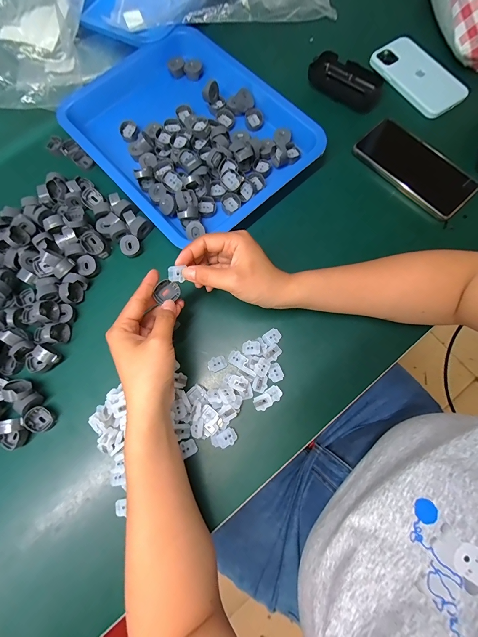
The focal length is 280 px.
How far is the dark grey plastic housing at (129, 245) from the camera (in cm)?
38.1
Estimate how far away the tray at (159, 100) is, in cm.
41.2
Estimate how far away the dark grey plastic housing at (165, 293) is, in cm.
30.4
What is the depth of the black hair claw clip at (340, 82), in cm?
43.2
